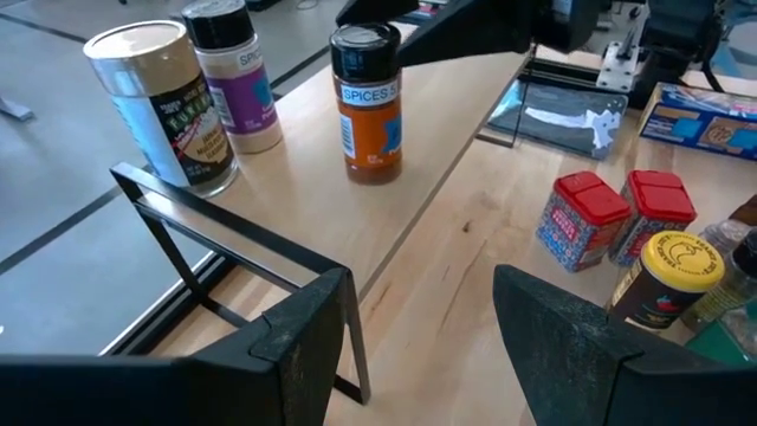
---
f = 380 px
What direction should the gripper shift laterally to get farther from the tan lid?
Right
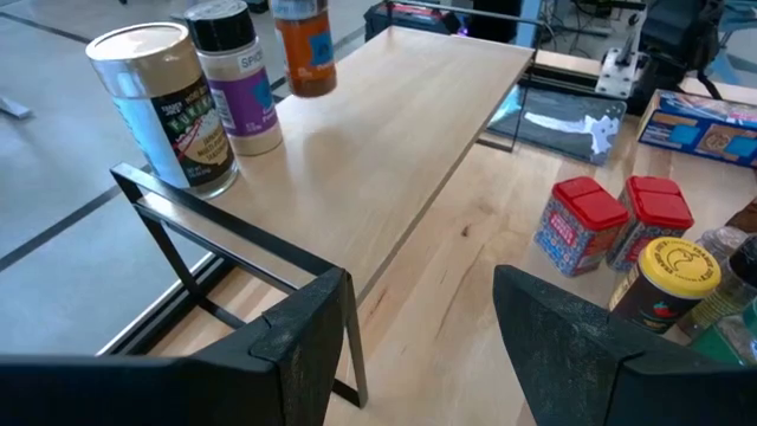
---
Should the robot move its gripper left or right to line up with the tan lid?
Left
